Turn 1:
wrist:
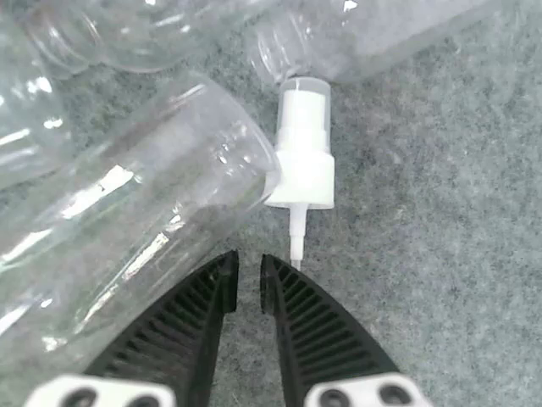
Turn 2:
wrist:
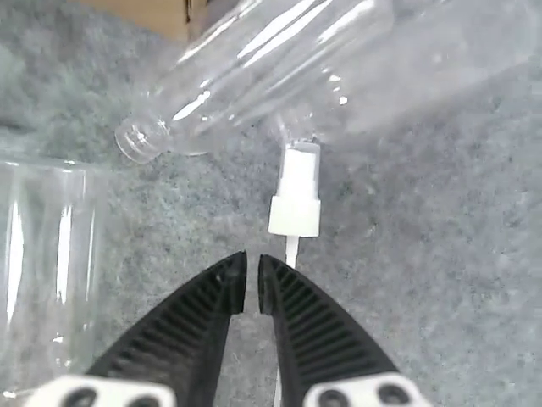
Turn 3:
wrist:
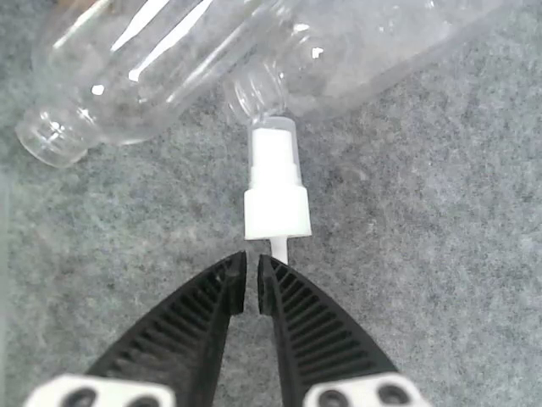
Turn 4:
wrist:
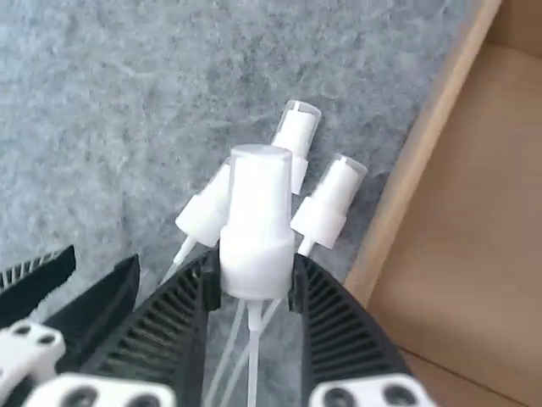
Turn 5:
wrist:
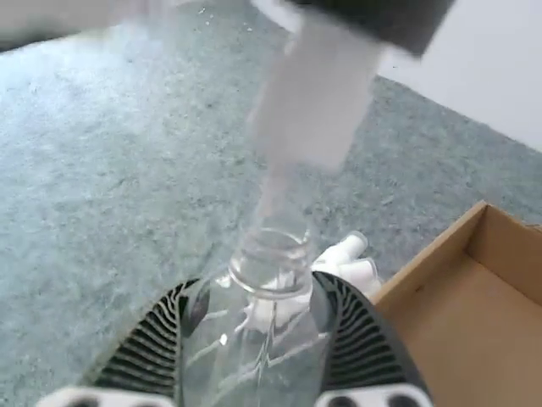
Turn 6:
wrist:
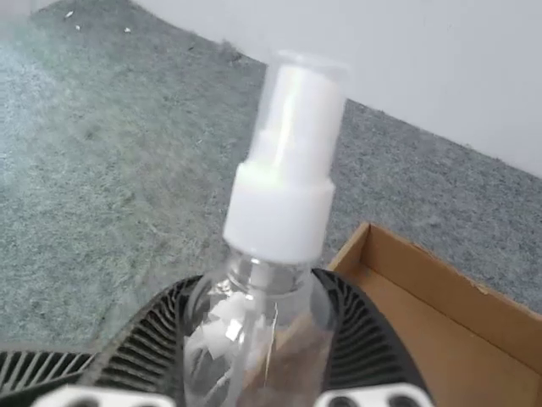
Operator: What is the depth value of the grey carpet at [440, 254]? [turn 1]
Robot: approximately 16.4 cm
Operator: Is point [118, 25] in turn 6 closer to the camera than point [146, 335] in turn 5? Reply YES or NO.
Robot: NO
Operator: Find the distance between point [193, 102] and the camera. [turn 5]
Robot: approximately 42.3 cm
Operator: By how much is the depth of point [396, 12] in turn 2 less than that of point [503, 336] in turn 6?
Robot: 10.2 cm
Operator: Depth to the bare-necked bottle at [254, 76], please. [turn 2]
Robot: approximately 18.3 cm
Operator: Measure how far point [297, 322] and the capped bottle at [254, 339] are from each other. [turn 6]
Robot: approximately 1.2 cm
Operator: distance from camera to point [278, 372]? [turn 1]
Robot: approximately 14.7 cm
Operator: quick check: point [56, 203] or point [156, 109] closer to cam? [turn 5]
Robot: point [56, 203]
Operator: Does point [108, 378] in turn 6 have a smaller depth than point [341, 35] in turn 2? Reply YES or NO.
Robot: YES
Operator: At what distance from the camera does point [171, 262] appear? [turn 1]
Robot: approximately 13.6 cm
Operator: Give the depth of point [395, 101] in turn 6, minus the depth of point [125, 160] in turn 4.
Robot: 26.5 cm
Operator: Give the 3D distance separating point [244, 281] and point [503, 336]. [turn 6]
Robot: approximately 27.6 cm
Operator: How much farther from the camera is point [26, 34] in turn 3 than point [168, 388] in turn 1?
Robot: 5.8 cm
